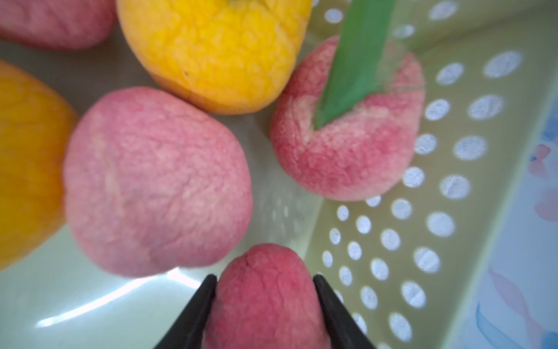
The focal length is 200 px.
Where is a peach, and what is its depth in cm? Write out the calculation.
Location: (157, 184)
Edge pixels: (139, 87), (170, 268)
Size in pixels = √((170 − 139)² + (268 − 87)²) = 184 px
Actual size ≈ 5.2 cm
Depth = focal length × actual size / size in pixels = 200 × 5.2 / 184 = 5.7 cm
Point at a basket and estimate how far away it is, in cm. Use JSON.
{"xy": [400, 249], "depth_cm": 9.0}
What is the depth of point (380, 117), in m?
0.064
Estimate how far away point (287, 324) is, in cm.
6.6
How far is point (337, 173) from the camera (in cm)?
7.0
